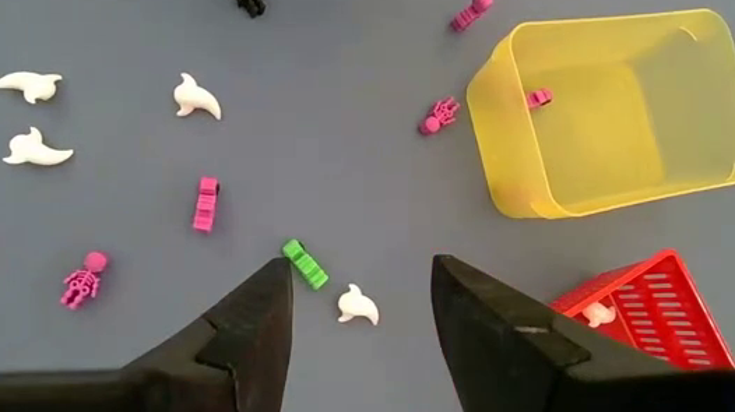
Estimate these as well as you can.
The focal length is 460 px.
Question: In the picture, would the yellow square plastic bin at 643,136 be moved right or left to get to the small pink trinket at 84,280?
Answer: left

Question: is the small pink trinket farther from the camera than the yellow square plastic bin at 643,136 or closer? one word please
Answer: closer

